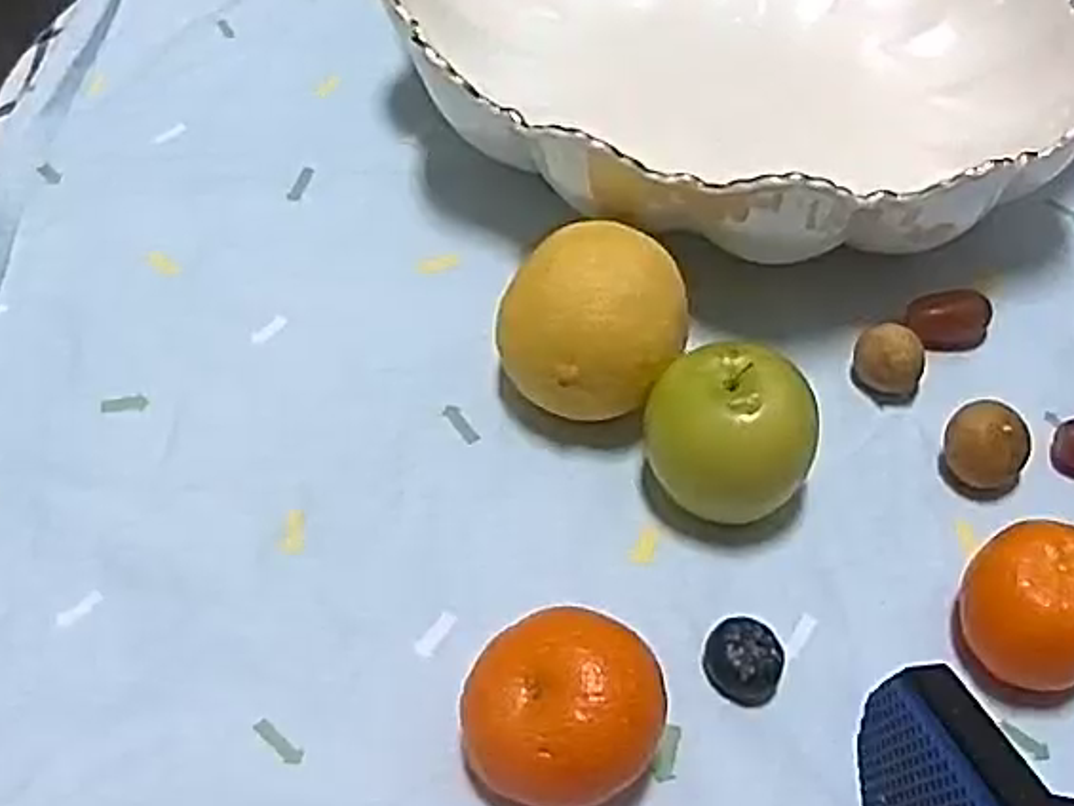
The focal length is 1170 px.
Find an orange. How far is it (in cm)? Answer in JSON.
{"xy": [569, 700], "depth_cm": 24.2}
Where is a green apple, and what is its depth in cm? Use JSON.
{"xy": [728, 426], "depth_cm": 29.0}
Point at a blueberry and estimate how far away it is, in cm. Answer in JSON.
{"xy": [738, 658], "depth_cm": 27.0}
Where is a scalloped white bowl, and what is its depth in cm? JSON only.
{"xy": [728, 31], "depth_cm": 47.2}
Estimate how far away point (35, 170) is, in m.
0.42
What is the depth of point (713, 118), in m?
0.43
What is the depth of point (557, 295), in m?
0.32
